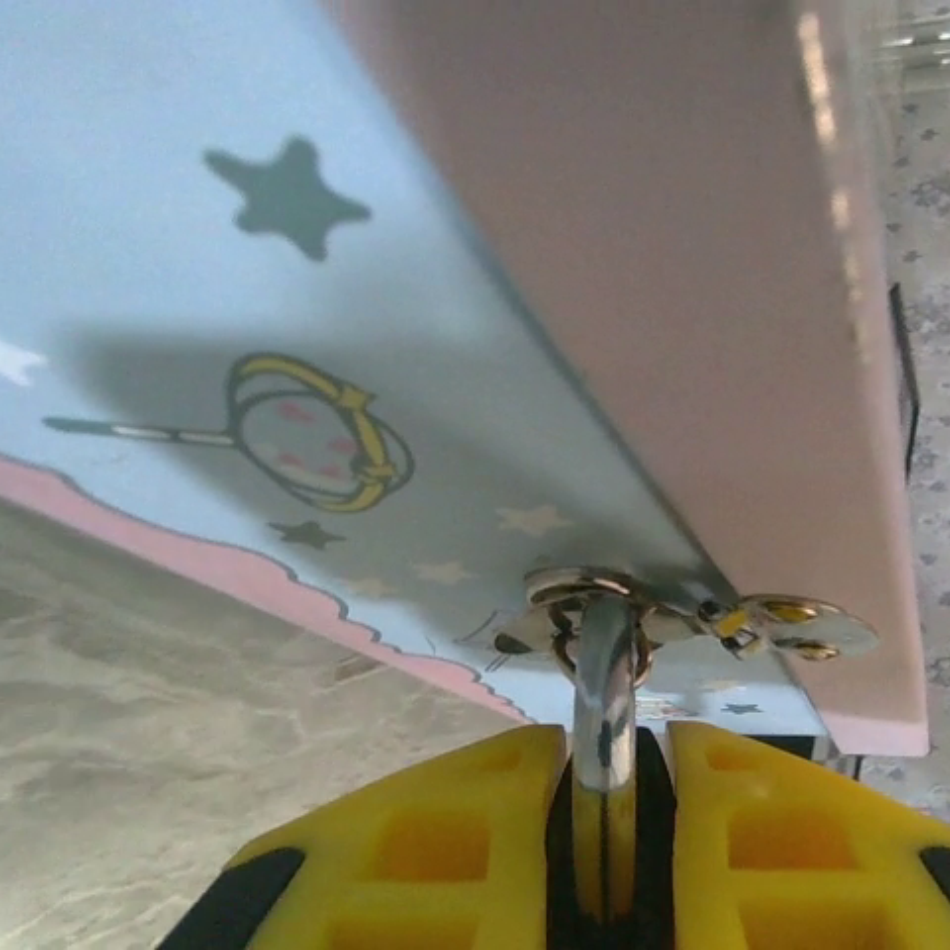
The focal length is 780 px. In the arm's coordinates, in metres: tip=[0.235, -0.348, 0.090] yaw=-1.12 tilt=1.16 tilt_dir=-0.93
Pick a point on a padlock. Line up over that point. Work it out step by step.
Padlock: at (604, 713)
Spot straight below the gripper: (177, 640)
Gap right in the picture ≈ -0.017 m (measured parallel to the ground, though from here the point appears right of the landing spot)
Gap up in the picture ≈ 0.019 m (measured parallel to the ground, though from here the point appears below the landing spot)
Picture right, in the arm's axes = (cos(yaw), sin(yaw)) = (cos(-1.12), sin(-1.12)) = (0.436, -0.900)
Picture up, in the arm's axes = (-sin(yaw), cos(yaw)) = (0.900, 0.436)
Move = gap right × picture right + gap up × picture up = -0.017 × (0.436, -0.900) + 0.019 × (0.900, 0.436) = (0.010, 0.024) m
Target = tip + move = (0.235, -0.348) + (0.010, 0.024) = (0.245, -0.324) m
Distance to move = √(0.010² + 0.024²) = 0.026 m
Lined up to begin with (within 0.02 m)? 0.026 ≥ 0.02, so no
